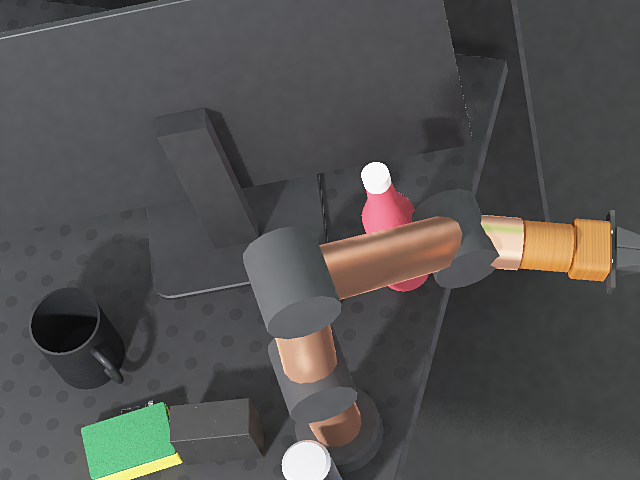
(1) Where along the depth axis is the spot at <177, 177>, counting from the camera? Roughly is fine.
Solution: 2.1 metres
(2) So how far away from us is the spot at <178, 38> in this picture? Roughly is fine.
Solution: 1.8 metres
(3) What is the distance between the camera and the sponge at <130, 444>? Roughly is fine.
Solution: 2.0 metres
(4) The box at <216, 431> is how far from the camera? Roughly is fine.
Solution: 2.0 metres
